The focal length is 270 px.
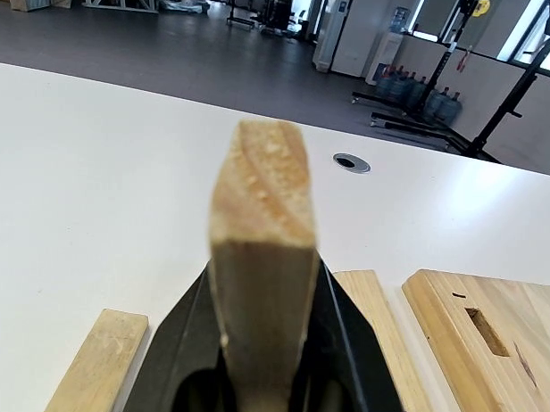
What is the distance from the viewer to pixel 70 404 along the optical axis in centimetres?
9.8

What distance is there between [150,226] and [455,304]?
0.217 meters

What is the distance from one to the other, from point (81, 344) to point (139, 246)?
0.067 metres

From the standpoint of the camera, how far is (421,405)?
12.8 cm

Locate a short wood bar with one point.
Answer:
(258, 258)

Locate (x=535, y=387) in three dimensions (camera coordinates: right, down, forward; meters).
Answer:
(0.142, 0.099, 0.140)

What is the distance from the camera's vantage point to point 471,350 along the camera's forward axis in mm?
152

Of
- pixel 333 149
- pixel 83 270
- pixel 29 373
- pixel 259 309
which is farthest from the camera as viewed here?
pixel 333 149

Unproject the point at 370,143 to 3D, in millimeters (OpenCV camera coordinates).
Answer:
(157, -102, 452)

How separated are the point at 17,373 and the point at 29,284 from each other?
0.164 ft

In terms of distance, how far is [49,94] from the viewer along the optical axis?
1.044 ft

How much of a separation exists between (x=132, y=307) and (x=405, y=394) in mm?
150

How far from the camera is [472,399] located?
5.48 inches

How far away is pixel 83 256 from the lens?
16.5 cm

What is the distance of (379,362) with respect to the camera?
55mm

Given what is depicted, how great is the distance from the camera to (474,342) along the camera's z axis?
15.6 centimetres

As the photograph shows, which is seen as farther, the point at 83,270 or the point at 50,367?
the point at 83,270
